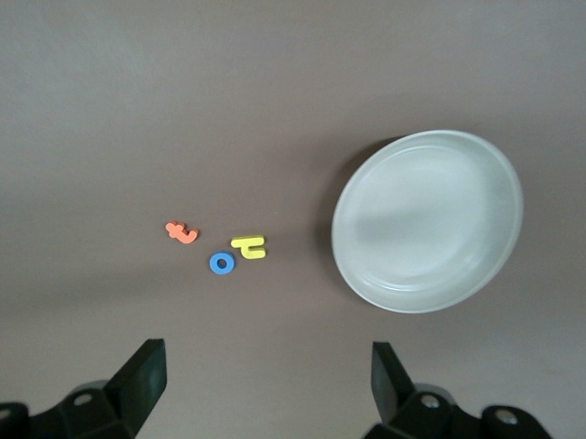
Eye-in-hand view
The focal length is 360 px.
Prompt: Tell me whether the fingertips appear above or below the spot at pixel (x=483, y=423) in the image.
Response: In the image, the fingertips are above the spot at pixel (x=483, y=423).

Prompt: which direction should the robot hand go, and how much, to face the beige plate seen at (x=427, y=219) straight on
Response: Go 15.5 centimetres to the right and 3.5 centimetres up.

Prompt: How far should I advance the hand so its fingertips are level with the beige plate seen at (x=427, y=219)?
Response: 22.1 centimetres or so.

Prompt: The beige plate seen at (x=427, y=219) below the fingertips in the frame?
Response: No.

